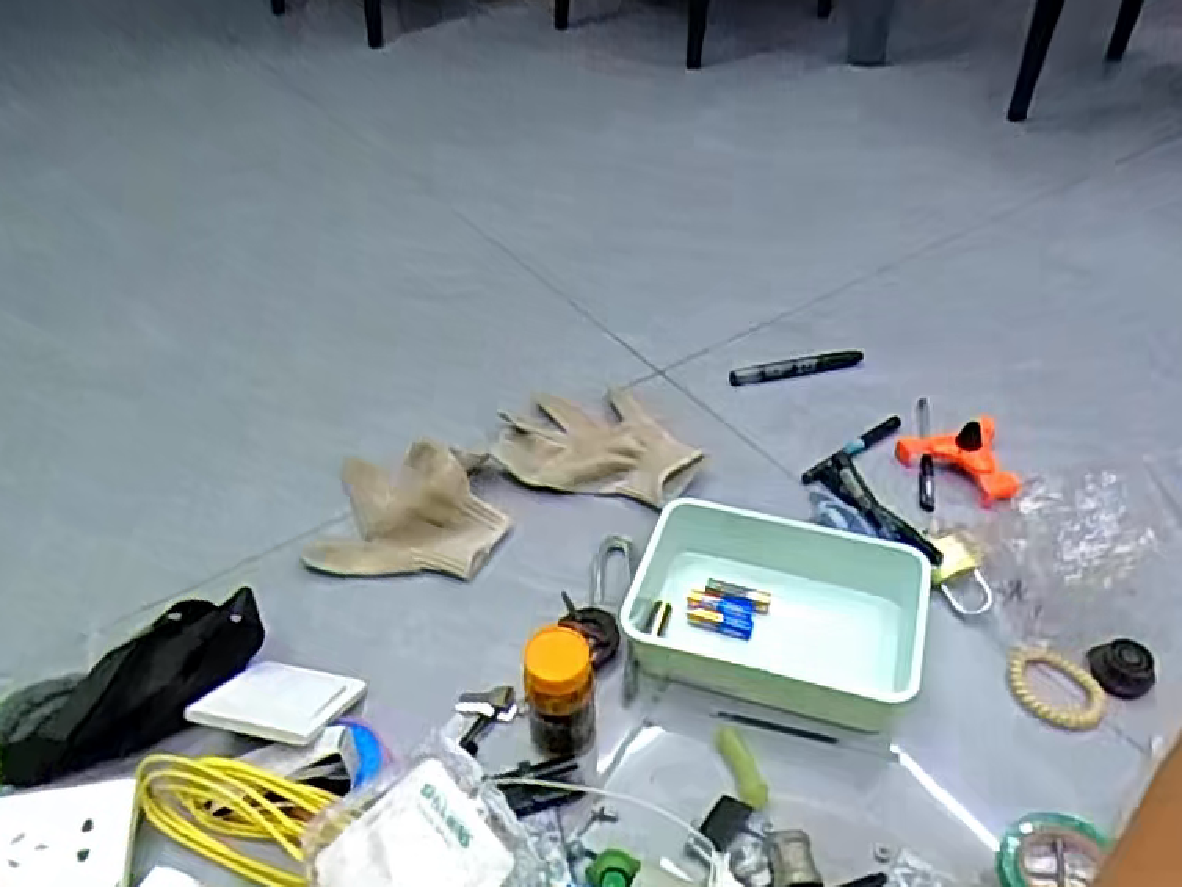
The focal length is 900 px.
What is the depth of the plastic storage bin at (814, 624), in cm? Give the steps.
Edge pixels: (628, 589), (924, 655)
Actual span ≈ 21.6 cm
Span in the image = √((924 - 628)² + (655 - 589)²) = 303 px
Distance from the camera = focal length × actual span / span in the image = 900 × 21.6 / 303 = 64.2 cm
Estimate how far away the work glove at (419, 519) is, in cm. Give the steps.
Edge pixels: (305, 546), (491, 553)
Actual span ≈ 15.4 cm
Span in the image = √((491 - 305)² + (553 - 546)²) = 186 px
Distance from the camera = focal length × actual span / span in the image = 900 × 15.4 / 186 = 74.5 cm
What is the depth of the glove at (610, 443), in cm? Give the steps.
Edge pixels: (502, 425), (703, 461)
Actual span ≈ 18.3 cm
Span in the image = √((703 - 502)² + (461 - 425)²) = 204 px
Distance from the camera = focal length × actual span / span in the image = 900 × 18.3 / 204 = 80.7 cm
